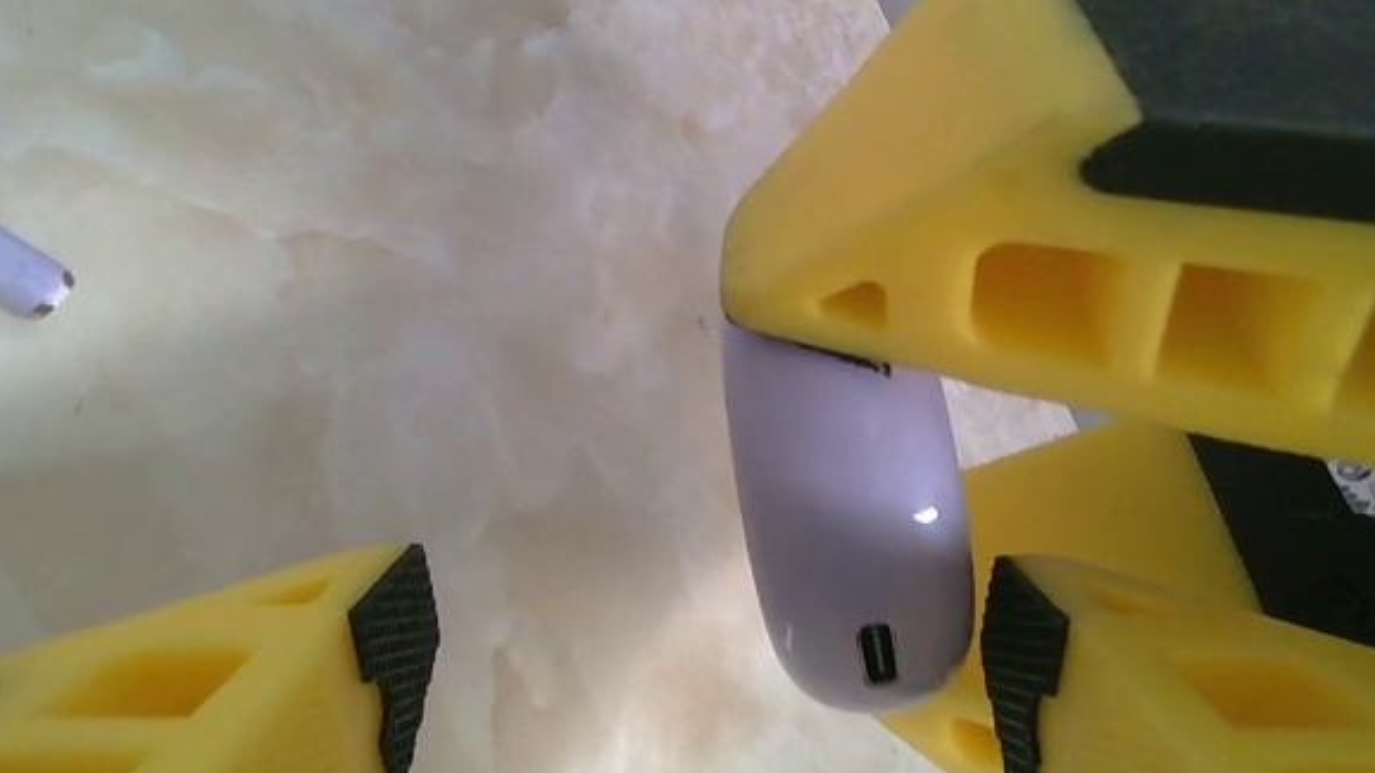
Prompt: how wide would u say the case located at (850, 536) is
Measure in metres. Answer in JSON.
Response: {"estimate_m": 0.020}

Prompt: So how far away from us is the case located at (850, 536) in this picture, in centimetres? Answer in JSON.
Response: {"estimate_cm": 7.9}

